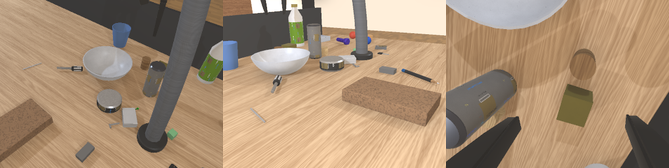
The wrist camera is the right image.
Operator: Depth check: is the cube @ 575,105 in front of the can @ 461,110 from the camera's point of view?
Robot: no
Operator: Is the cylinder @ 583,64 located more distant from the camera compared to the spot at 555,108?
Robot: no
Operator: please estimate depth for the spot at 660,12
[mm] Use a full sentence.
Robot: In this image, the depth of the spot at 660,12 is roughly 217 millimeters.
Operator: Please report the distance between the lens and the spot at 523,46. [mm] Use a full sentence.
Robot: The spot at 523,46 lies at roughly 273 millimeters from the camera.
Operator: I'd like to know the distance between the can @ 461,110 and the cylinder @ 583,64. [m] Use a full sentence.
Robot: The 3D distance between the can @ 461,110 and the cylinder @ 583,64 comes to 0.143 meters.
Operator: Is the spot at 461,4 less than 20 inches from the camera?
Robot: yes
